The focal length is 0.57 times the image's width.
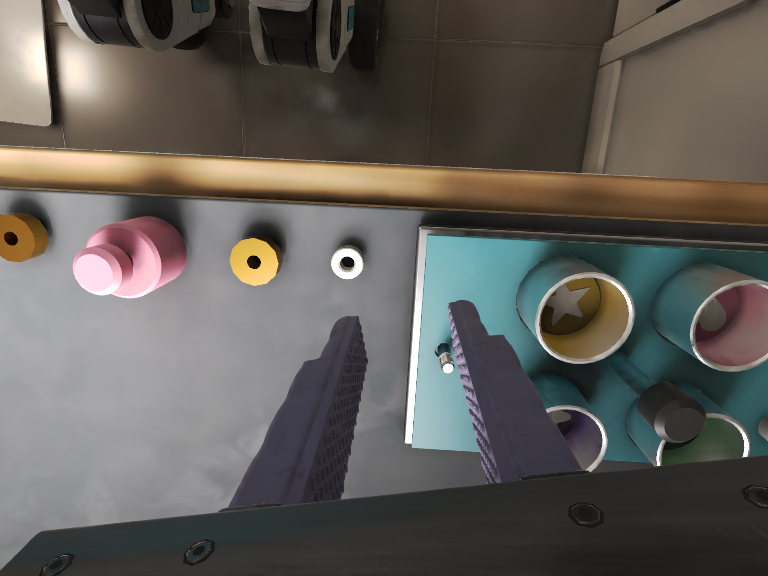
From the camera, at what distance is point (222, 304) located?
0.980 feet

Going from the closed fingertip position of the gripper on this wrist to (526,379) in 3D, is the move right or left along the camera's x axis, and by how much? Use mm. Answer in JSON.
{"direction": "right", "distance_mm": 29}

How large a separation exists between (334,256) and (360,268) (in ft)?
0.058

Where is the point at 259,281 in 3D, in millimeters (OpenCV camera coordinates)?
(-77, -4, 277)

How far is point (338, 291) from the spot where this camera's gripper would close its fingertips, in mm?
97

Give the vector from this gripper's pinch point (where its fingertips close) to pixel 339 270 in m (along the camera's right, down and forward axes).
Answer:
(-0.038, -0.032, 0.072)

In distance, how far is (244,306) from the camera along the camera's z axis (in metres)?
0.299

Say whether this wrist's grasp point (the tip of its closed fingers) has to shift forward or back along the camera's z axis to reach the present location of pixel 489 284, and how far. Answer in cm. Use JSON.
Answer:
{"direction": "forward", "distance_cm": 5.9}

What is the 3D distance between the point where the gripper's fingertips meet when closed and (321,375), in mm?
68

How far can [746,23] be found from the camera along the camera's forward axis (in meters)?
0.609

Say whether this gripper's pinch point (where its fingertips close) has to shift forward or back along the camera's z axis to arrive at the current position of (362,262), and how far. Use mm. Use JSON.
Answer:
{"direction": "forward", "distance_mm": 70}

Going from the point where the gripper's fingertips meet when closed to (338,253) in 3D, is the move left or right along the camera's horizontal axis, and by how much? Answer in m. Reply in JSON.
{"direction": "left", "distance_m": 0.039}

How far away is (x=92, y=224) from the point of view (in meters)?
0.286

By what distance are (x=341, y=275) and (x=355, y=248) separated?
0.75 inches

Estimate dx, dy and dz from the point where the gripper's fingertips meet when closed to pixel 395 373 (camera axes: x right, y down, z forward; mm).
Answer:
(-3, 38, 102)

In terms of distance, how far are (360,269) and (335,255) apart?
1.8 cm

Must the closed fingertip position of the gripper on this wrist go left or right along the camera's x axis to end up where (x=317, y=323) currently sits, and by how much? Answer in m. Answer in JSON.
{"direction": "left", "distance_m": 0.055}

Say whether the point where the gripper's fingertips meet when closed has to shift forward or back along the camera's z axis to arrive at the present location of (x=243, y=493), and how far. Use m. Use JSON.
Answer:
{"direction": "back", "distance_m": 0.110}

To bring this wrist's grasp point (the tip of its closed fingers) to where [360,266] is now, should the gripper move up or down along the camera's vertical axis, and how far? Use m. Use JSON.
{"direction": "up", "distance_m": 0.034}

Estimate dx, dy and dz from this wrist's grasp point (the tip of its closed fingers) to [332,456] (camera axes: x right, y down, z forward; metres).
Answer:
(-0.025, 0.026, -0.084)
